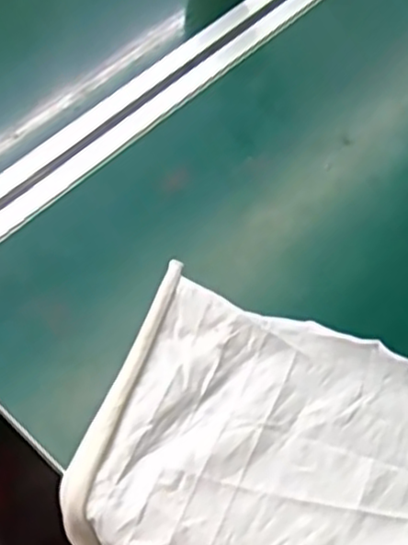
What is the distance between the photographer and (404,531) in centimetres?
33.8

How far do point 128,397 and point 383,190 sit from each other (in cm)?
81.9

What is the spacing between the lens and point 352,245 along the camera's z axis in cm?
113.7

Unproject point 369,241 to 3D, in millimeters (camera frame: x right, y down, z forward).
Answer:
(263, -48, 1134)

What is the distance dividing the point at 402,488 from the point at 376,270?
0.825 metres

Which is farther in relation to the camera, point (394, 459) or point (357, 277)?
point (357, 277)

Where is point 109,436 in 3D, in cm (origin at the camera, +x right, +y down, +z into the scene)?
(-4.7, 8.3, 36.2)

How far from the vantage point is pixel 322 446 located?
0.360 m

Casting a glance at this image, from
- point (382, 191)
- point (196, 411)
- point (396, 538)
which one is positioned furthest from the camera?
point (382, 191)

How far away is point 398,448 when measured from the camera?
1.190ft

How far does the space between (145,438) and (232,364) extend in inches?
2.40

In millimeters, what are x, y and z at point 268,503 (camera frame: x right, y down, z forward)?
(31, 111, 346)

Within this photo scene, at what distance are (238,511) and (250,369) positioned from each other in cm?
7.4

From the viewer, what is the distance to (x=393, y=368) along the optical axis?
0.382 metres

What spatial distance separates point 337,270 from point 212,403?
82.8 centimetres

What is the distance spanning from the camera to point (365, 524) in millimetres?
344

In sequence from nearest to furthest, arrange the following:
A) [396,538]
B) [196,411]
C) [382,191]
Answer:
[396,538] → [196,411] → [382,191]

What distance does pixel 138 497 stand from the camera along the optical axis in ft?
1.141

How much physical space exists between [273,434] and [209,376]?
0.045 meters

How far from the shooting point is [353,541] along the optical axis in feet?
1.114

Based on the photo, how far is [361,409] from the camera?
0.373 meters

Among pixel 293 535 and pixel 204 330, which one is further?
pixel 204 330
